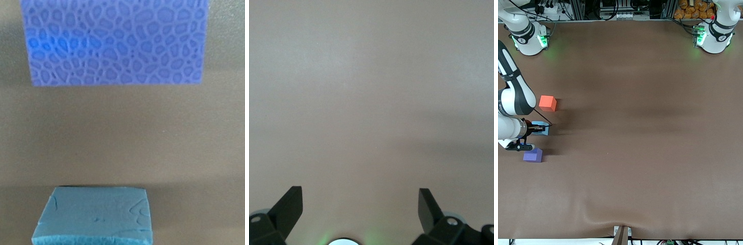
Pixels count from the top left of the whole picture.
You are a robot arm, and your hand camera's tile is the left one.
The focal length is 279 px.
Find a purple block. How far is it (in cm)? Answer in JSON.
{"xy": [115, 31], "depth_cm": 9.2}
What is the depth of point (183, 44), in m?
0.09
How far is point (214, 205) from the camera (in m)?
0.18
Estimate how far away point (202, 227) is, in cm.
19.0
